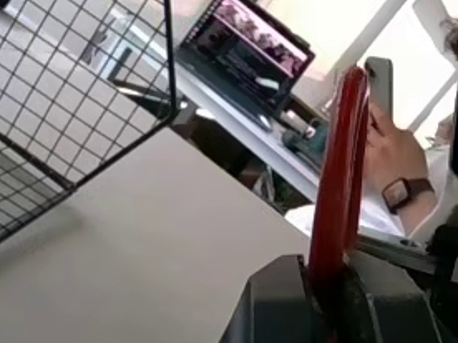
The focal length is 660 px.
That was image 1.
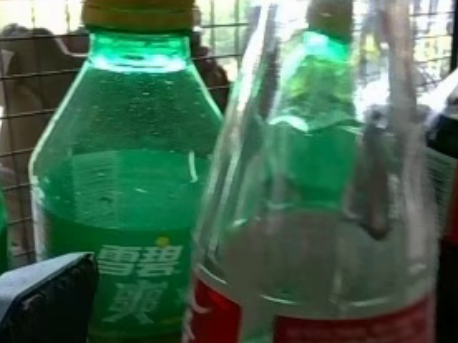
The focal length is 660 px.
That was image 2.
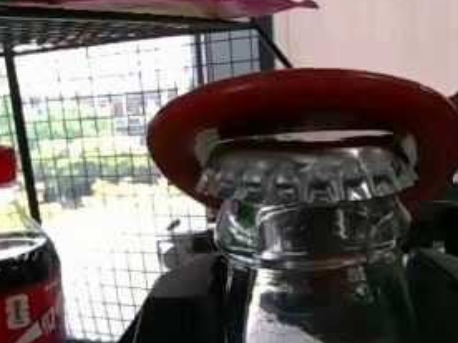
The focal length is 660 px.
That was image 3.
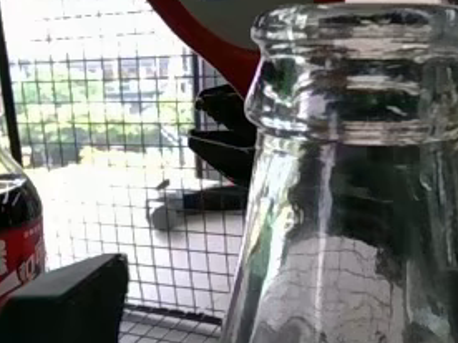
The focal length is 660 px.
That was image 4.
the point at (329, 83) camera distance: 3.5 inches
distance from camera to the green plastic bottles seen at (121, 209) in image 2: 6.7 inches
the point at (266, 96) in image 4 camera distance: 3.8 inches
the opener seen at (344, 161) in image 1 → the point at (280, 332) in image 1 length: 0.9 inches
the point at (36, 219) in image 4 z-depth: 11.1 inches
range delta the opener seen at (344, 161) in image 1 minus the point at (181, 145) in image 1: -22.5 inches
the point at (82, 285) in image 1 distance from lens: 11.6 inches
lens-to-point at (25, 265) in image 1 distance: 11.0 inches
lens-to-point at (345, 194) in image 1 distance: 3.2 inches
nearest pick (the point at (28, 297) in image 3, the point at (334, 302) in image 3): the point at (334, 302) in image 3
